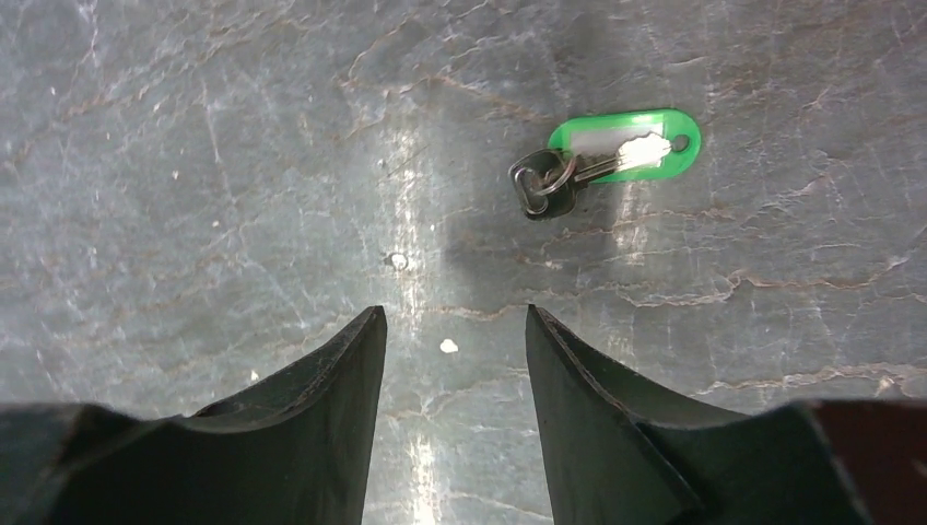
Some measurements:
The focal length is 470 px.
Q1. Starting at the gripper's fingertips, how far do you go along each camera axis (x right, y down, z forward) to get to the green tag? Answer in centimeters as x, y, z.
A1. (4.4, -6.0, 0.9)

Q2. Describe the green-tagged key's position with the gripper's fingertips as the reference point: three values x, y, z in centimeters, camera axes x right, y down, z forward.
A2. (5.7, -5.6, 0.7)

